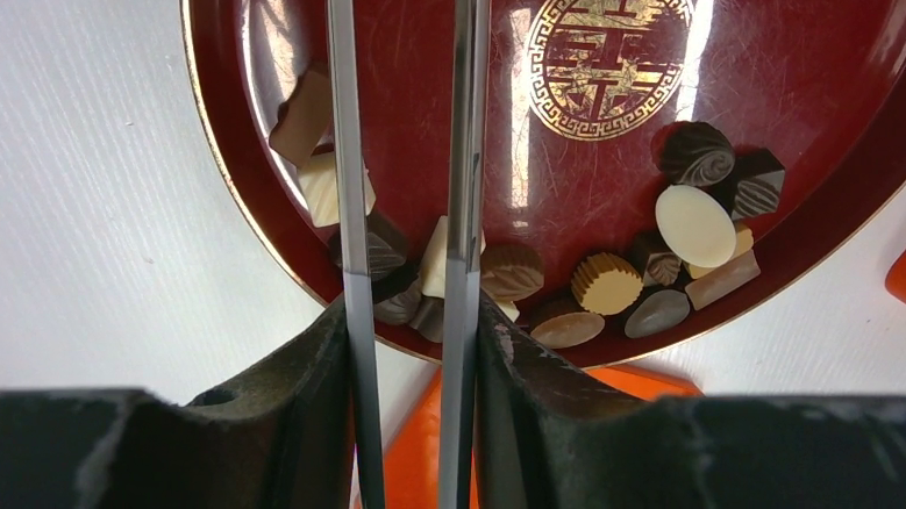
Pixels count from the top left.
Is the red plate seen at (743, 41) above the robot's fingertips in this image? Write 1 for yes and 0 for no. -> 1
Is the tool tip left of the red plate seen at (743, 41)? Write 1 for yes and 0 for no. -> 1
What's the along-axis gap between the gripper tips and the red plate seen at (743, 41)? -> 10.5 cm
